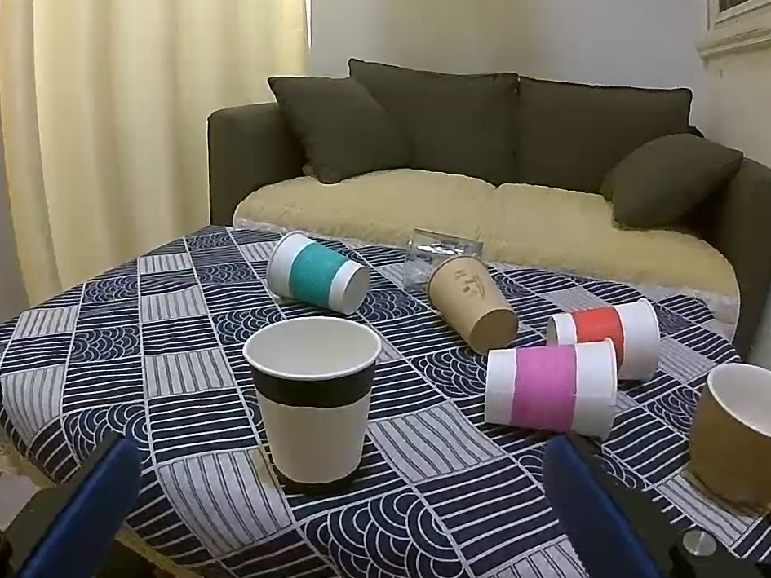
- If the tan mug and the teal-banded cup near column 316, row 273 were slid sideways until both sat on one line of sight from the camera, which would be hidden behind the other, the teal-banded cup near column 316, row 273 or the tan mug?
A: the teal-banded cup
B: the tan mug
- A
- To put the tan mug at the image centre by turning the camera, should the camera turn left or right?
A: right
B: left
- A
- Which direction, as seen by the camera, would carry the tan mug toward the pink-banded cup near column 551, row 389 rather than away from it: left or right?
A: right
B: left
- B
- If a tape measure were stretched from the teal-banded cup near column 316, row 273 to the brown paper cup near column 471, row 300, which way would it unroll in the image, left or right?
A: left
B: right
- B
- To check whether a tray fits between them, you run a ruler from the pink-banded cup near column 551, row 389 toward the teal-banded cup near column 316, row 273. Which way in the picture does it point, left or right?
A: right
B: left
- B
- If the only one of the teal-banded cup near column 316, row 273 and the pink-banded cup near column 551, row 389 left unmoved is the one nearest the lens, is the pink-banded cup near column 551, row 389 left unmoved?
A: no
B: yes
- B
